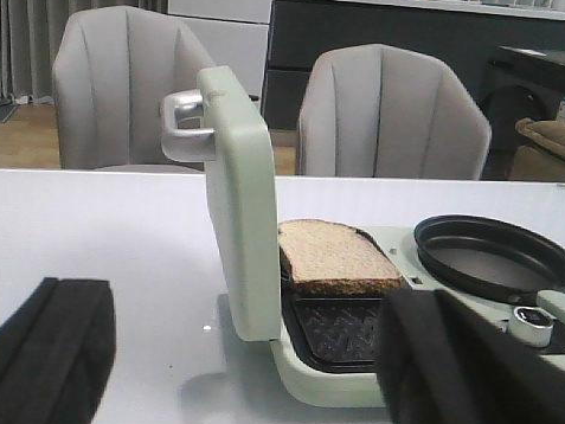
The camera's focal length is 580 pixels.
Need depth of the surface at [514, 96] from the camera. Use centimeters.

227.3 centimeters from the camera.

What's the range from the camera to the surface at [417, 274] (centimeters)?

It's about 59.5 centimeters away.

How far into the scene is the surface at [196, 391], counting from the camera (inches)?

Somewhere near 19.2 inches.

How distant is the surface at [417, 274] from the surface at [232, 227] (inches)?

About 11.0 inches apart.

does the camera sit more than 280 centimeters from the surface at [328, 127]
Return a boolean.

False

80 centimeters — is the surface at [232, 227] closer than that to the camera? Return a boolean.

True

